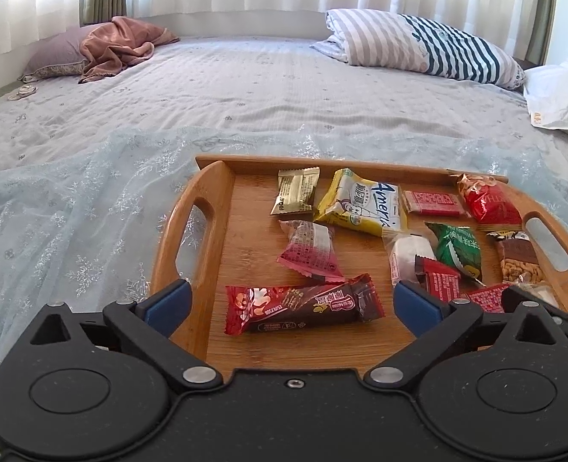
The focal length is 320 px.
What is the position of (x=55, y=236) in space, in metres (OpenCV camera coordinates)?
(-0.200, 0.009, 0.228)

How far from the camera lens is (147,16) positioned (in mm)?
1213

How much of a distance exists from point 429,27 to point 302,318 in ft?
4.400

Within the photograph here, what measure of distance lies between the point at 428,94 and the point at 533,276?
66.9 cm

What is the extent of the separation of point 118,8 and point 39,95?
2.658 feet

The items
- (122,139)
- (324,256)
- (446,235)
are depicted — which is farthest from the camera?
(122,139)

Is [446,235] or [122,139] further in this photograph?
[122,139]

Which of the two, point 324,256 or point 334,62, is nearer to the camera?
point 324,256

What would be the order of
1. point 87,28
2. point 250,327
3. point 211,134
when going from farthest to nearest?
point 87,28, point 211,134, point 250,327

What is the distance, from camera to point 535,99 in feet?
2.710

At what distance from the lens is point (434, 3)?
45.89 inches

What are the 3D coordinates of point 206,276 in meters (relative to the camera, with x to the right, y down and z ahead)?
(-0.053, 0.031, 0.212)

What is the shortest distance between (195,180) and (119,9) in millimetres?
1471

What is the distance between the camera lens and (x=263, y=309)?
18.6 cm

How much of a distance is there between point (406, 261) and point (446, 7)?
164.7cm

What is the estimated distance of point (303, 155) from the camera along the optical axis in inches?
14.69

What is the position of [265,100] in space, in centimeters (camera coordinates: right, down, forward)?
(-3.4, -23.3, 54.1)

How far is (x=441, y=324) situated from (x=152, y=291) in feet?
0.489

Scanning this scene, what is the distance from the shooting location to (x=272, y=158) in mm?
322

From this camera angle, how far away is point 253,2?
1215 mm

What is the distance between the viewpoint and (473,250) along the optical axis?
223 mm

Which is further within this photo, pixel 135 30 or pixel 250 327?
pixel 135 30

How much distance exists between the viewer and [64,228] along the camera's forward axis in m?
0.237
